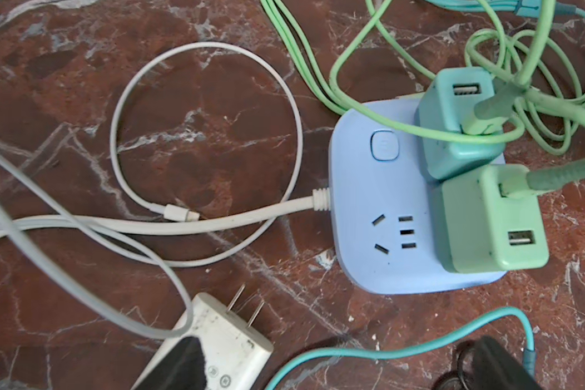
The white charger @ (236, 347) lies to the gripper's left.
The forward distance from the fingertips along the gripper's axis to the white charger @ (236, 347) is 6 centimetres.
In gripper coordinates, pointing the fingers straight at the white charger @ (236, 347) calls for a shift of 5 centimetres left and 7 centimetres down.
